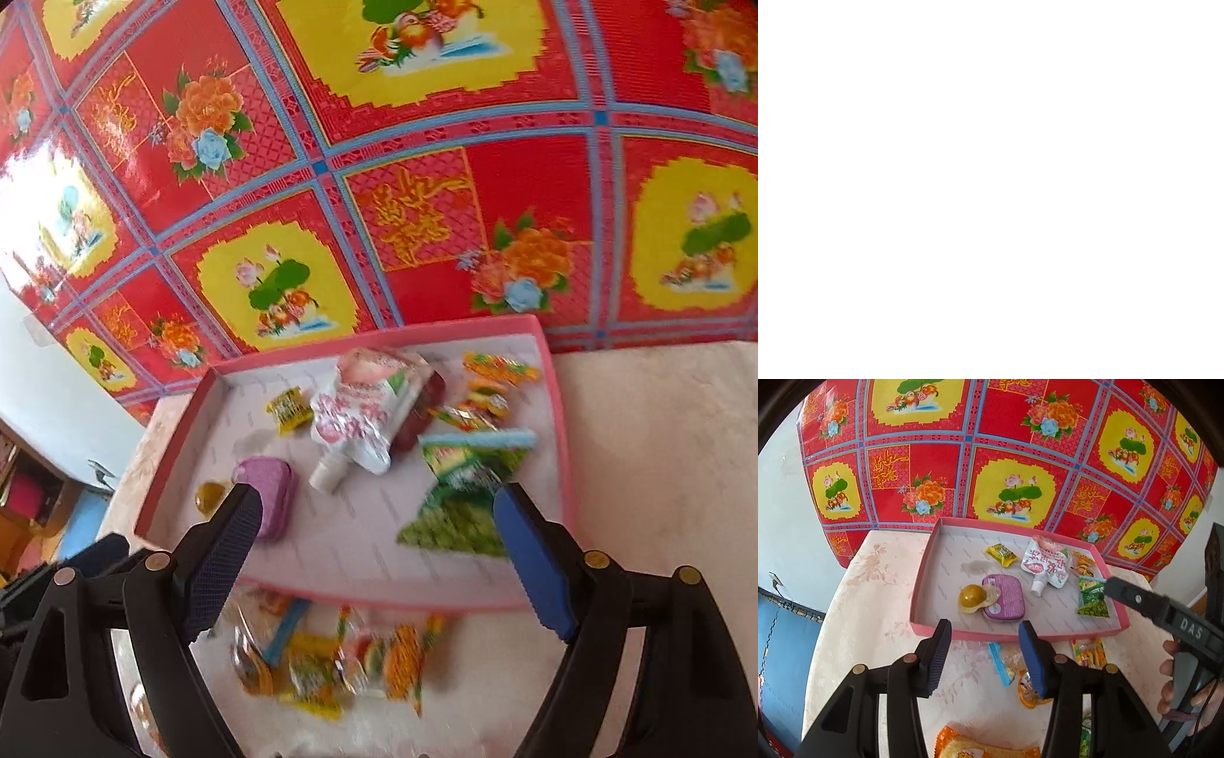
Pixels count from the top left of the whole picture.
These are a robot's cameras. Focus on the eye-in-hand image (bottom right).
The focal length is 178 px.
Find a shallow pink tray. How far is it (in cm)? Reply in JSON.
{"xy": [921, 583], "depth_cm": 18.8}
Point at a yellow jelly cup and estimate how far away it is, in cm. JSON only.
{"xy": [973, 598], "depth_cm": 18.3}
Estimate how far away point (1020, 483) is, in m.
0.215
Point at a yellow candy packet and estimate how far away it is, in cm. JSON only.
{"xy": [1001, 554], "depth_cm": 23.8}
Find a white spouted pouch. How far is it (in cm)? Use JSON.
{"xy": [1045, 561], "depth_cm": 23.0}
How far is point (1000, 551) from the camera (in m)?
0.241
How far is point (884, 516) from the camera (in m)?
0.245
